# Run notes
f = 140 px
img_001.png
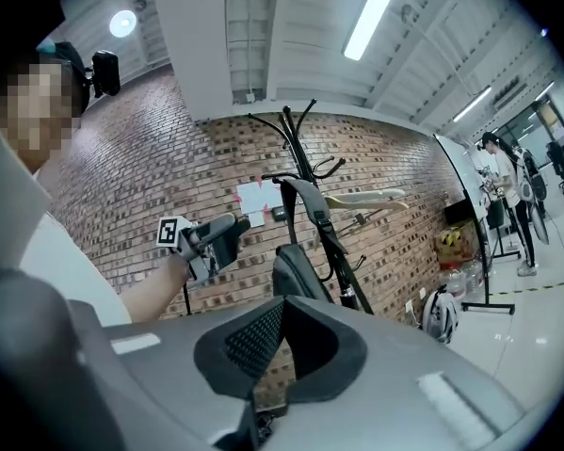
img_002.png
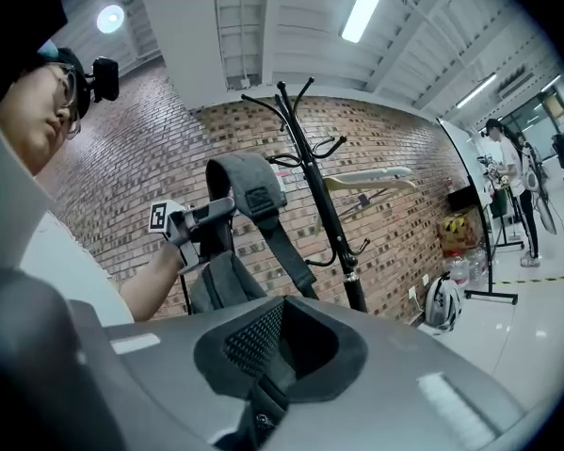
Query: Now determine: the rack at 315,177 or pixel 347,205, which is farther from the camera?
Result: pixel 347,205
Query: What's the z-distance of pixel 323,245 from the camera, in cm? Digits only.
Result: 87.3
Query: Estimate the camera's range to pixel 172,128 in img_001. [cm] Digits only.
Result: 103.3
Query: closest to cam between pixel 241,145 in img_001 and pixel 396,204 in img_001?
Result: pixel 396,204 in img_001
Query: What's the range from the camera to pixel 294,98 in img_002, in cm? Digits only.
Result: 110.8
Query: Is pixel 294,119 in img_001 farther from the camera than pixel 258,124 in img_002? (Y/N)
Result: Y
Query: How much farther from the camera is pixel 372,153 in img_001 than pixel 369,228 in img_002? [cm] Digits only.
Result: 28.3
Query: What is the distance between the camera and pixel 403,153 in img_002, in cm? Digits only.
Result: 114.9
